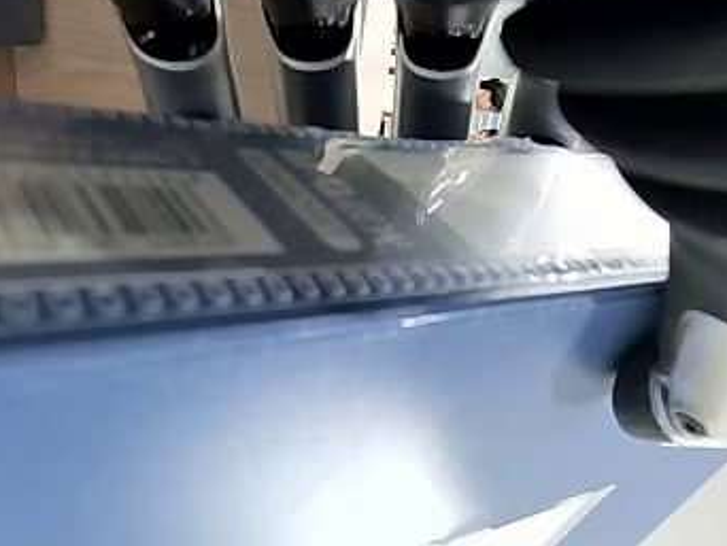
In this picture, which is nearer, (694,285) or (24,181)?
(24,181)

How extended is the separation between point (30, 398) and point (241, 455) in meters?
0.025

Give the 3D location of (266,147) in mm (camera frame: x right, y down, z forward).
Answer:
(-13, -17, 94)

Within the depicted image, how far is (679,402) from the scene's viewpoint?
3.94 inches

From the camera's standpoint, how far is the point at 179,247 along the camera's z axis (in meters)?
0.070

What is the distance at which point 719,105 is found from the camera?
6.7 cm

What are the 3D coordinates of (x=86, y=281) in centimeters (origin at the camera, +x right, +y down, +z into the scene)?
(-2.6, 0.1, 6.2)

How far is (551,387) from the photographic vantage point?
0.328 feet

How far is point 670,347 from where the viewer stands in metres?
0.099

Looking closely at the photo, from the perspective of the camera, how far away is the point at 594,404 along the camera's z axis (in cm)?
11.2

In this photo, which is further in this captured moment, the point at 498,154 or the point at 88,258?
the point at 498,154

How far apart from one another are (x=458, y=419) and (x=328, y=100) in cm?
8.7

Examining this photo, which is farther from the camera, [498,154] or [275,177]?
[498,154]

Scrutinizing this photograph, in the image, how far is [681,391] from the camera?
0.099 meters

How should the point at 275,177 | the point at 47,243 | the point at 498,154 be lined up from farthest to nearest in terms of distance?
1. the point at 498,154
2. the point at 275,177
3. the point at 47,243

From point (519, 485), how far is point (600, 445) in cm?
1.9

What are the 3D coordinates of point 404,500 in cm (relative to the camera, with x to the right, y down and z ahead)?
(0.6, 3.6, 10.1)

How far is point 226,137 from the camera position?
93 millimetres

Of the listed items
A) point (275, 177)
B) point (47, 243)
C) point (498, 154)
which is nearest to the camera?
point (47, 243)

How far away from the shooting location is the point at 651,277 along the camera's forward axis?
101 mm

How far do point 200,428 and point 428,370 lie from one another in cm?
2.9

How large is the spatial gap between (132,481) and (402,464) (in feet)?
0.127

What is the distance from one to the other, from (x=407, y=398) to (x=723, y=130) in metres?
0.046
